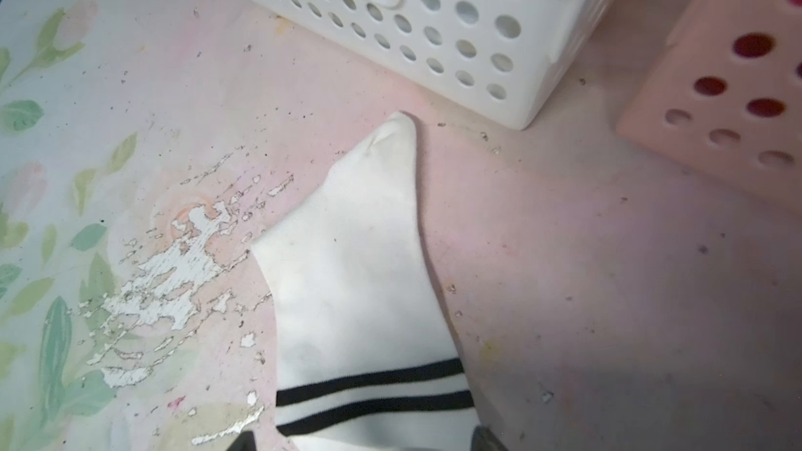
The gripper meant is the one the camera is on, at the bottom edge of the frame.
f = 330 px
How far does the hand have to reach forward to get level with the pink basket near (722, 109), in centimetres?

Approximately 4.8 cm

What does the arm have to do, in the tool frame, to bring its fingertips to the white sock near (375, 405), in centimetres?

Right by 0.8 cm; down by 2.9 cm; forward by 3.6 cm

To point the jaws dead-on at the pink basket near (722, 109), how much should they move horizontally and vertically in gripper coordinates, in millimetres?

Right by 114 mm; up by 80 mm

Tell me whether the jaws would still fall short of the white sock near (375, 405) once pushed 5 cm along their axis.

No

